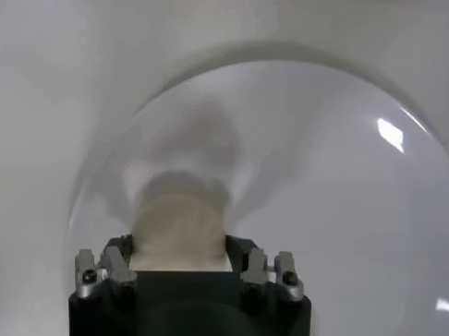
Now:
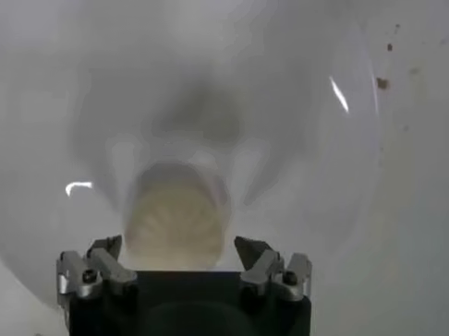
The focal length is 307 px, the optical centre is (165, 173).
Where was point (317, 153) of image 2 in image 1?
[407, 268]
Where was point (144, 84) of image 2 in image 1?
[232, 206]
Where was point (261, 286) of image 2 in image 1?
on the gripper
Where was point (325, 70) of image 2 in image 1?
[413, 189]
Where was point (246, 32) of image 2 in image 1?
[331, 156]
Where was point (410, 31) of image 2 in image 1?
out of view
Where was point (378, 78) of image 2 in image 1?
out of view
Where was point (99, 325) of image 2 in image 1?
on the gripper
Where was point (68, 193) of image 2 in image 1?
hidden
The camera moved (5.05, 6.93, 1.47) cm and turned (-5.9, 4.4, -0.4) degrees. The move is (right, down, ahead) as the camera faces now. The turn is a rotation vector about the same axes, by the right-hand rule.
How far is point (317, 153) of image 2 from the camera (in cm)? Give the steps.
Match in image 1: (407, 268)
Lens distortion: small
Without the rotation = (407, 268) rotated by (5.9, -4.4, 0.4) degrees = (365, 232)
Disparity in y = 232 - 153 = 79 px
Pixels from centre = 232 - 173 = 59 px
Depth = (focal length * move down - pixels from centre * move ahead) / disparity = (307 * 6.93 - 59 * 1.47) / 79 = (2127.51 - 86.73) / 79 = 2040.78 / 79 = 25.8 cm
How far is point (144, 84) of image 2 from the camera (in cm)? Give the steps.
Match in image 1: (232, 206)
Lens distortion: small
Without the rotation = (232, 206) rotated by (5.9, -4.4, 0.4) degrees = (207, 174)
Disparity in y = 174 - 84 = 90 px
Pixels from centre = 174 - 173 = 1 px
Depth = (focal length * move down - pixels from centre * move ahead) / disparity = (307 * 6.93 - 1 * 1.47) / 90 = (2127.51 - 1.47) / 90 = 2126.04 / 90 = 23.6 cm
